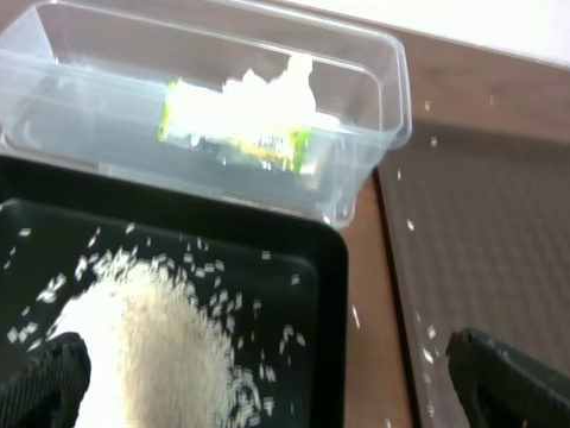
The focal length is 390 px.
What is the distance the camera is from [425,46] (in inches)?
21.14

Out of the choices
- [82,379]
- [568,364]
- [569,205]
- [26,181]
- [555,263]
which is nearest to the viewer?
[82,379]

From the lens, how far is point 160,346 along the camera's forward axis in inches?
9.60

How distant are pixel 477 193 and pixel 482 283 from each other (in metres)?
0.102

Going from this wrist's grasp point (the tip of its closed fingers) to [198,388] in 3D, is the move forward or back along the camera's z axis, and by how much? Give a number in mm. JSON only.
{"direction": "forward", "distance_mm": 139}

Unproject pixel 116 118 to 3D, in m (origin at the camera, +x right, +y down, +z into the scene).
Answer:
(-0.119, -0.067, 0.266)

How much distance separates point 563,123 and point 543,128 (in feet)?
0.126

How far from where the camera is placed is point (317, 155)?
26.4 cm

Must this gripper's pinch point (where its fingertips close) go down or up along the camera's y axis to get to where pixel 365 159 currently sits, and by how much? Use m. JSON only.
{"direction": "up", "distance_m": 0.070}

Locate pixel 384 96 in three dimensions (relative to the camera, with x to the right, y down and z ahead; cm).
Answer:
(7.7, -9.2, 30.7)

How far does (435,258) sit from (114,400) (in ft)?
0.855

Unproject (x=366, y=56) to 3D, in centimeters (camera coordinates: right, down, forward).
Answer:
(6.9, -13.4, 33.1)

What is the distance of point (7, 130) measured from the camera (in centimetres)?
29.7

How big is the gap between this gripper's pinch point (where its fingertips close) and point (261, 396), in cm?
16.5

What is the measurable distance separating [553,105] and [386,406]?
0.458m

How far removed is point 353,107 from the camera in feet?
1.199

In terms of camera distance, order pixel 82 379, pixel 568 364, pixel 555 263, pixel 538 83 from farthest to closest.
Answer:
pixel 538 83, pixel 555 263, pixel 568 364, pixel 82 379

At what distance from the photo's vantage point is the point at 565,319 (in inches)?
12.52

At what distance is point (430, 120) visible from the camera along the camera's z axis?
17.30 inches

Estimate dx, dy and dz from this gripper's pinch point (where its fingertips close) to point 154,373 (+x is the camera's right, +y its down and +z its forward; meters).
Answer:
(-0.075, 0.065, 0.139)

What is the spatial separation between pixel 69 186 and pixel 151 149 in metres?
0.065

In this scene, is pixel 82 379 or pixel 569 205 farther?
pixel 569 205

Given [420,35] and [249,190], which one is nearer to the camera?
[249,190]

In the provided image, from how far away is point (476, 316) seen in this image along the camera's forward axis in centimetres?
30.4

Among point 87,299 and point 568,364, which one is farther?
point 568,364

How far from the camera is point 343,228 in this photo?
1.084ft

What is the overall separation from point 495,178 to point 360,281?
20.4 centimetres
